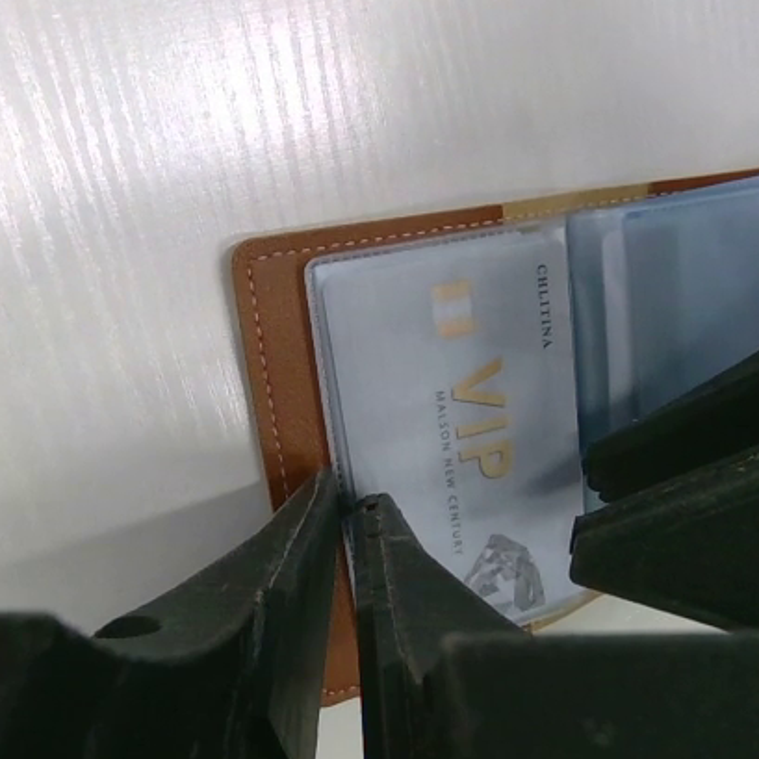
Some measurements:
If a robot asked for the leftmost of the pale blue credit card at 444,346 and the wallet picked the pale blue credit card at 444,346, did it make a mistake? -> yes
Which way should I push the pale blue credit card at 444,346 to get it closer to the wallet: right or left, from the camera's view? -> left
